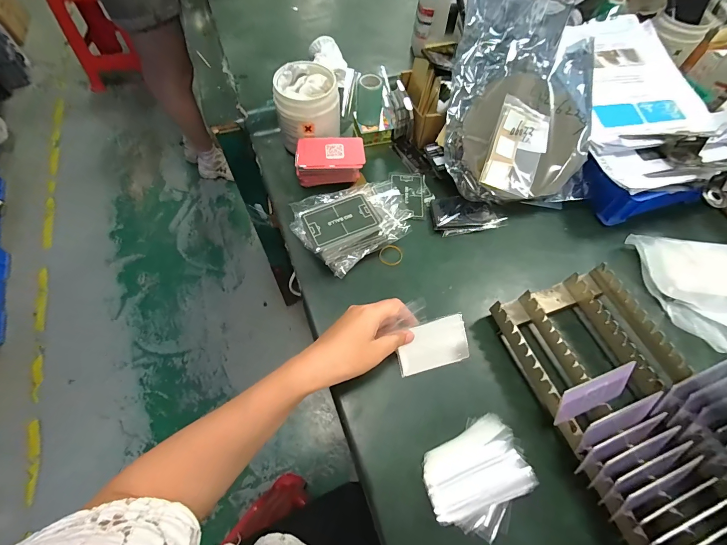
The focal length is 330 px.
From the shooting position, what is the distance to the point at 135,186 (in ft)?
4.730

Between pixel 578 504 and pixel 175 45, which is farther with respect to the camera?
pixel 175 45

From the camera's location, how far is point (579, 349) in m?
0.408

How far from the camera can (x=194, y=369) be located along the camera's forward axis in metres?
1.091

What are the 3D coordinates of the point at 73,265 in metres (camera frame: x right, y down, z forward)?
(-1.113, -0.026, 1.259)

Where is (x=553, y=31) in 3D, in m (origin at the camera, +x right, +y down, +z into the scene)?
(0.271, -0.344, 0.468)

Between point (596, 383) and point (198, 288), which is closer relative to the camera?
point (596, 383)

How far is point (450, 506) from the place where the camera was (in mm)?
312

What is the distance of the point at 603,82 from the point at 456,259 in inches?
15.32

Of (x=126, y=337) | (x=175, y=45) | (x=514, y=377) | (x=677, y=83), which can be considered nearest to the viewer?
(x=514, y=377)

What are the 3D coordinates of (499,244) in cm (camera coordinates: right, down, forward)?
(19.8, -4.0, 47.7)

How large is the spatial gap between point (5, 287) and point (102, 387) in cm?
57.5

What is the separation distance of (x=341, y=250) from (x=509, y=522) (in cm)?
33.1

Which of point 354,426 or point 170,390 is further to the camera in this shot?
point 170,390

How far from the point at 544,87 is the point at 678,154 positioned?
0.698 feet

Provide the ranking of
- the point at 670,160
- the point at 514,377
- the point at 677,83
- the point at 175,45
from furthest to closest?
1. the point at 175,45
2. the point at 677,83
3. the point at 670,160
4. the point at 514,377

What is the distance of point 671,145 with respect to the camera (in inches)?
17.72

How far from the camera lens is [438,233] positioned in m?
0.479

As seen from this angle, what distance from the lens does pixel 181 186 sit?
1.444m

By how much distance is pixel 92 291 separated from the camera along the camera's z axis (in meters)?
1.216

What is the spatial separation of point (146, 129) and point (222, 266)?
91.2cm

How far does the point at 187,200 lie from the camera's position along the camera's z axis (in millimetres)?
1420

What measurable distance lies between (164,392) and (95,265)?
1.992 ft
